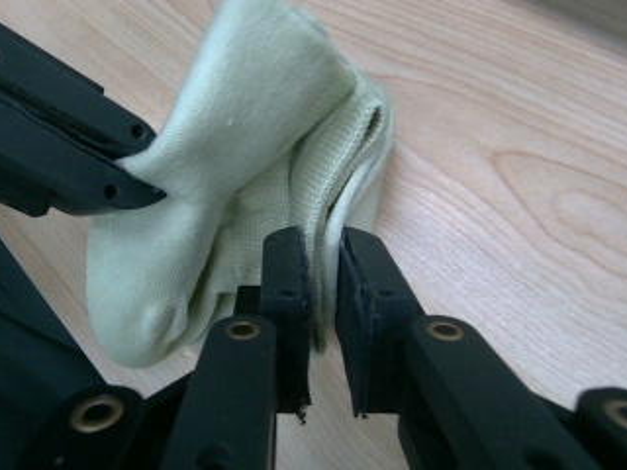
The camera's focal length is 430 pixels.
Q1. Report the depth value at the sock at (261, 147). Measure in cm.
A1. 8.3 centimetres

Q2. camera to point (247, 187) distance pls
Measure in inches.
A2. 3.7 inches

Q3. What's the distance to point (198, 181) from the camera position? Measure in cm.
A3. 8.1 centimetres

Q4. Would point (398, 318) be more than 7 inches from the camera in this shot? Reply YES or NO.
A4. NO

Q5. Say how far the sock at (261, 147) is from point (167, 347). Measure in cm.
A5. 5.8 centimetres

